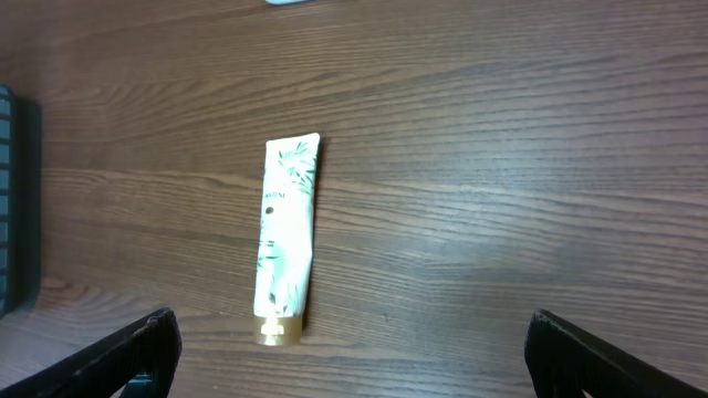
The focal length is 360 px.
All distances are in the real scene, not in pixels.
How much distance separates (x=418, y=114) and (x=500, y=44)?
0.100 m

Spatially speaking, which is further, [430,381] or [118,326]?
[118,326]

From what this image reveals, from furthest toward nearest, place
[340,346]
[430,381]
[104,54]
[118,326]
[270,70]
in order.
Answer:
[104,54]
[118,326]
[270,70]
[340,346]
[430,381]

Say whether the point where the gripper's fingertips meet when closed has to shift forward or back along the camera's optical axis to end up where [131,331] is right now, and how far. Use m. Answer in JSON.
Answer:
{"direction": "back", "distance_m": 0.017}

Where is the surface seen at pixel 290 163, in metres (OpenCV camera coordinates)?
(-0.063, -0.036, 0.374)

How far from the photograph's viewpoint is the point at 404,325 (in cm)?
34.5

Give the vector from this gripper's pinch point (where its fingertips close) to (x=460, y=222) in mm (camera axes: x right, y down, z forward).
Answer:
(104, -11, 243)

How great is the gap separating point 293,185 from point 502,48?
0.799 feet

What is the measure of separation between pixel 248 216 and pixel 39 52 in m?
0.497

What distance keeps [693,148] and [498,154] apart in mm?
145

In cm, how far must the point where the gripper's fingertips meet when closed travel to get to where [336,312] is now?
28.6

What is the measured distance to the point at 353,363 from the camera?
14.06 inches

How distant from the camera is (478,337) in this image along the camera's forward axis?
1.056 ft

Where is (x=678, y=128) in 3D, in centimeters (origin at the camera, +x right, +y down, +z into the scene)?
(26.6, -5.6, 28.9)

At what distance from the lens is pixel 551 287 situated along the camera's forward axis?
1.007 ft

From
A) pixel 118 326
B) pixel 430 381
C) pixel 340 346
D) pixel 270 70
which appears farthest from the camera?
pixel 118 326

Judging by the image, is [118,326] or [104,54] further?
[104,54]

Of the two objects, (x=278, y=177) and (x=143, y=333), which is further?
(x=278, y=177)

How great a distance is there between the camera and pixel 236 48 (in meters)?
0.448

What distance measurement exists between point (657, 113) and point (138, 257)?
57.7 cm

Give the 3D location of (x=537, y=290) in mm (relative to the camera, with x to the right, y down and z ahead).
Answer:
(162, 81, 310)

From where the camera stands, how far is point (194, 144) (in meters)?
0.454

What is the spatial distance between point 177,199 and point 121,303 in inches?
6.30

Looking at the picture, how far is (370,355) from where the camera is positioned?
1.156ft

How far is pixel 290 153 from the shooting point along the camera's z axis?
0.379 m

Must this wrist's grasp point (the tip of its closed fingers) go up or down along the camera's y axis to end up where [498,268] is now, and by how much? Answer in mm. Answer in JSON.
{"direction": "down", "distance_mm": 29}

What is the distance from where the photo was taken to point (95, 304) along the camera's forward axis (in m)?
0.482
